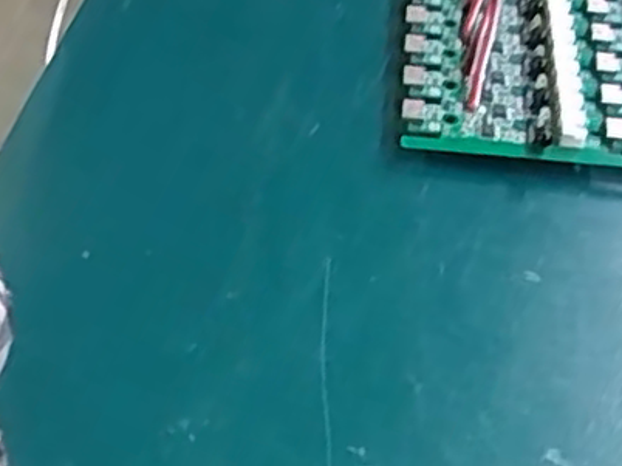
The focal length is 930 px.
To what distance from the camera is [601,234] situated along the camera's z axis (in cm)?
27.1

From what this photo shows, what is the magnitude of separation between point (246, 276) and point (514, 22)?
13.4 centimetres

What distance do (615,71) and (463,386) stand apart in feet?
0.416

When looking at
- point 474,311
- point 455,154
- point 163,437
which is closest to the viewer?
point 163,437

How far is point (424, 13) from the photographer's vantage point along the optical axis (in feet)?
1.044

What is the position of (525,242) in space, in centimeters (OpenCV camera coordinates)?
(6.2, 0.3, 26.6)

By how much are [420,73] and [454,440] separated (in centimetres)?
12.4

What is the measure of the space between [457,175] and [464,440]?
8.8cm

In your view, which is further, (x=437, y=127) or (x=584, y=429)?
(x=437, y=127)

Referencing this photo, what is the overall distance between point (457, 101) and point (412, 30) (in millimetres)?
36

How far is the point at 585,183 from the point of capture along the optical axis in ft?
0.921

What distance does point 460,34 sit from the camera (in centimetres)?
31.2

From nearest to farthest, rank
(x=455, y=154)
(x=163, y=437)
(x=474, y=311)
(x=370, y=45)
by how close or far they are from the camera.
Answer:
(x=163, y=437) < (x=474, y=311) < (x=455, y=154) < (x=370, y=45)

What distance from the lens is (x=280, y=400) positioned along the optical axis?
0.760ft

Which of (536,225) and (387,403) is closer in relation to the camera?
(387,403)

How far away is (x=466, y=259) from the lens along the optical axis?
26.3 cm

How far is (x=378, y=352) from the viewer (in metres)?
0.242

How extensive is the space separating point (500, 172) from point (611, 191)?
1.37 inches

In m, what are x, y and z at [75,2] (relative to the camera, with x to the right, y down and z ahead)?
(-0.134, -0.130, 0.546)

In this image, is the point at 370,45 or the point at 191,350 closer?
the point at 191,350

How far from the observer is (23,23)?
1410 millimetres

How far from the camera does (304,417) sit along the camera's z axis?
0.228 meters

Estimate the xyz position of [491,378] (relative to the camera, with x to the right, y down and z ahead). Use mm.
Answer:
(47, 38, 239)
